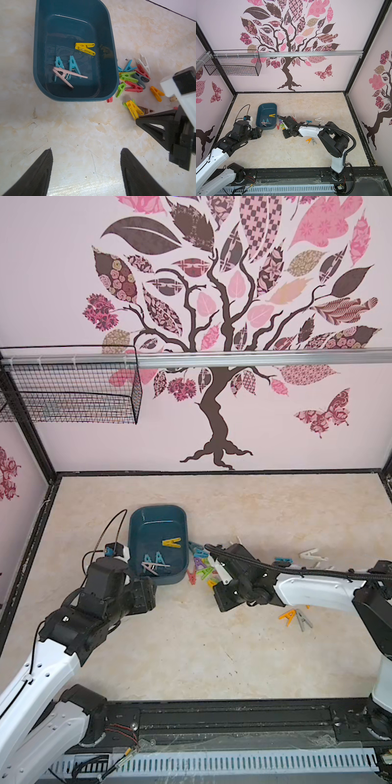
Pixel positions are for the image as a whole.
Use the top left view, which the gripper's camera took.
Measured at the fingertips, my distance to the yellow clothespin at (85, 48) is twenty-four centimetres.
The approach-axis offset between the TCP and the dark teal storage box at (107, 42) is twenty-two centimetres.
For a straight-on approach to the dark teal storage box at (107, 42), shift the end effector five centimetres to the right and seven centimetres up.
